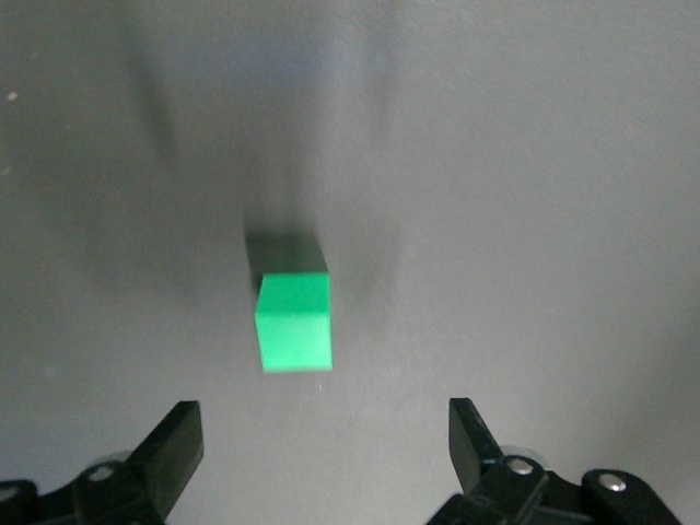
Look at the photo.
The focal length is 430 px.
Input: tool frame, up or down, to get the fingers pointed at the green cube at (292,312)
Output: Up
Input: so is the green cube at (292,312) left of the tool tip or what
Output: Yes
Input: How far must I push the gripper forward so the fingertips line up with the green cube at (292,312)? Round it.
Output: Approximately 4 cm
